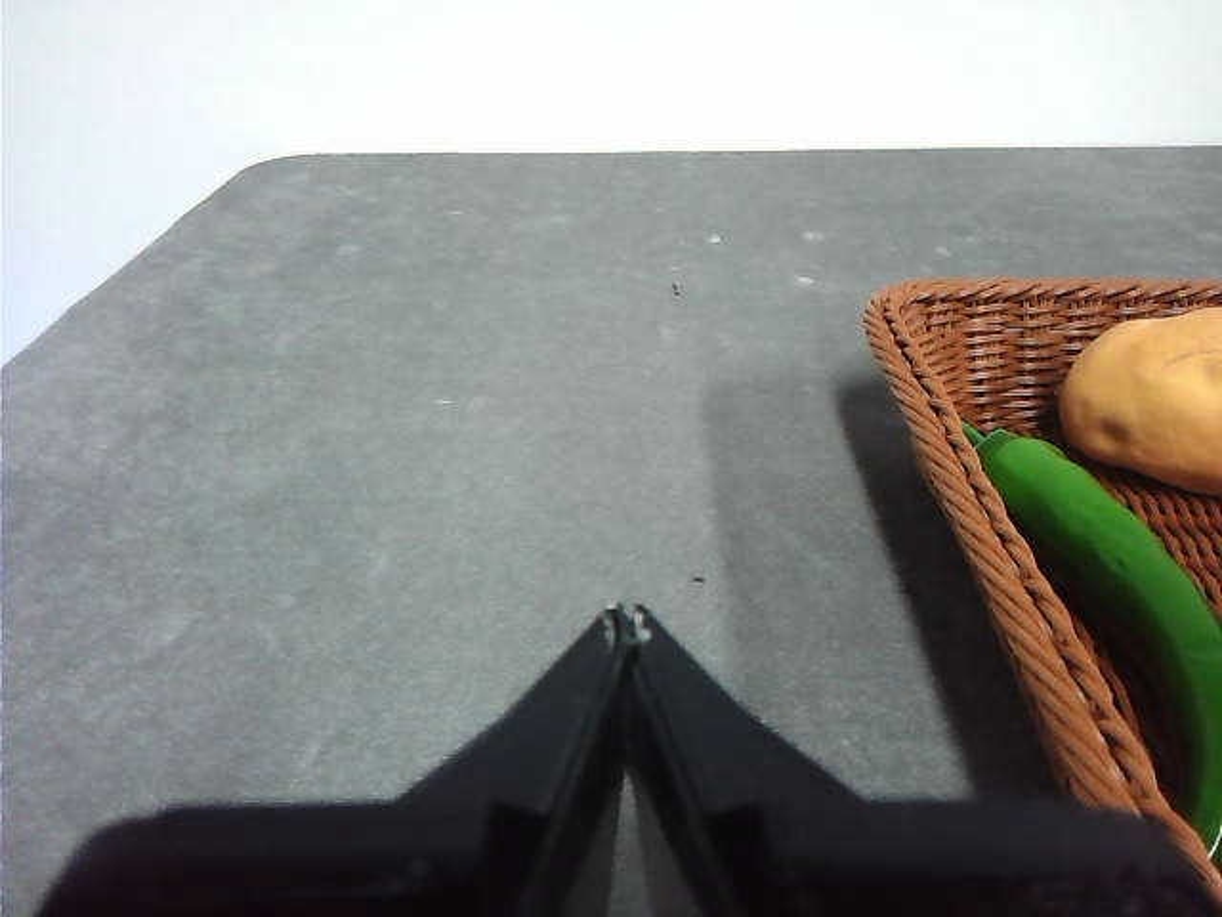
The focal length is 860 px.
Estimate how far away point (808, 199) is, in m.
0.621
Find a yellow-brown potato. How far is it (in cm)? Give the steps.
Location: (1142, 390)
Edges: (1140, 319), (1140, 470)
Apparent size = 470 - 319 = 151 px
Actual size ≈ 5.5 cm
Distance = focal length · actual size / apparent size = 860 · 5.5 / 151 = 31.3 cm
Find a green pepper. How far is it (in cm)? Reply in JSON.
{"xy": [1093, 545], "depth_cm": 26.0}
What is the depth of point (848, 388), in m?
0.406
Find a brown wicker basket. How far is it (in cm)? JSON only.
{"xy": [978, 352], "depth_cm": 35.8}
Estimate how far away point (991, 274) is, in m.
0.513
